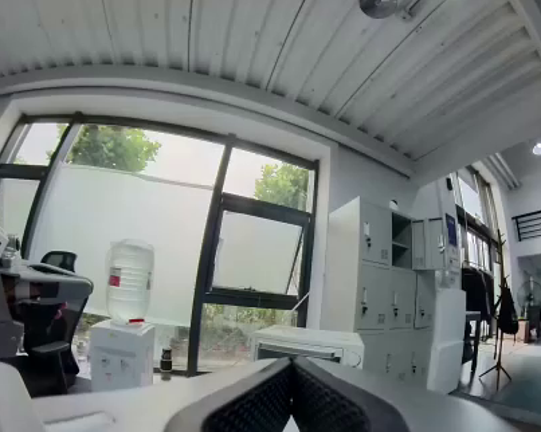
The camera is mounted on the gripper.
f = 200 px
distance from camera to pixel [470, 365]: 131 centimetres
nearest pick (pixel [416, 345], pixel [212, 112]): pixel [416, 345]
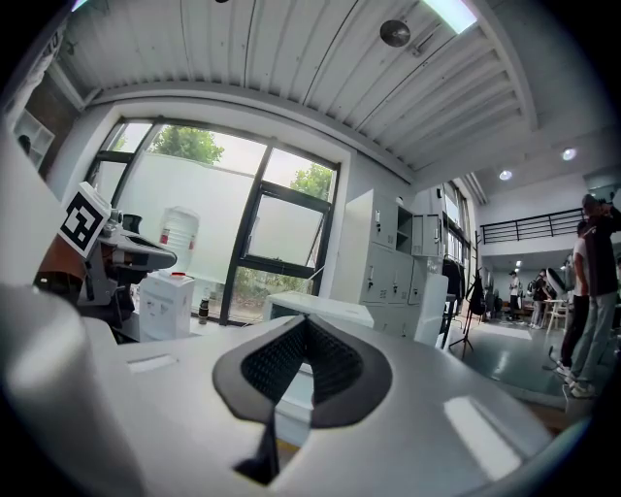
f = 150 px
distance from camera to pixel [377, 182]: 167 centimetres
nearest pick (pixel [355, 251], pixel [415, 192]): pixel [355, 251]
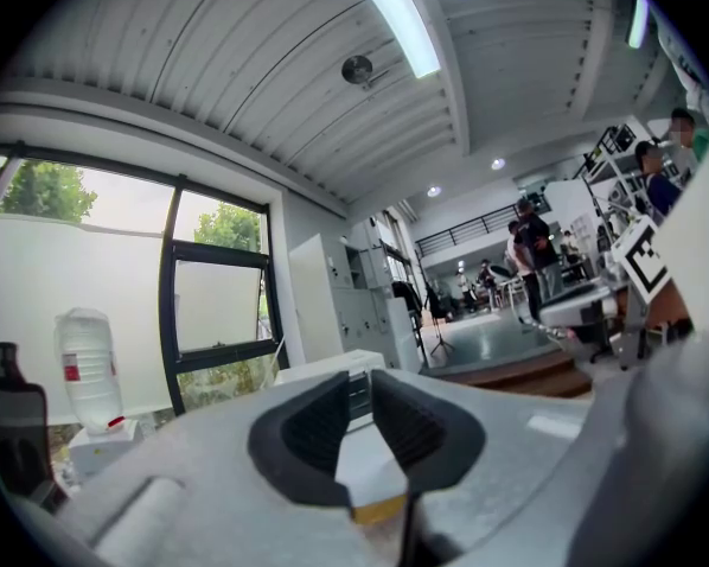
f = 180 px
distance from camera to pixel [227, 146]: 107 centimetres
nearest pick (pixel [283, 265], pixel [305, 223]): pixel [283, 265]
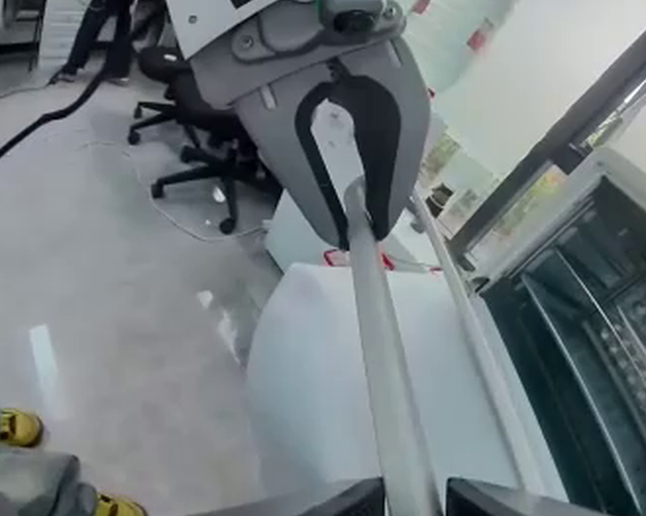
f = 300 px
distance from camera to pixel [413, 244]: 118 centimetres
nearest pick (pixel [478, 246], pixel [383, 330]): pixel [383, 330]
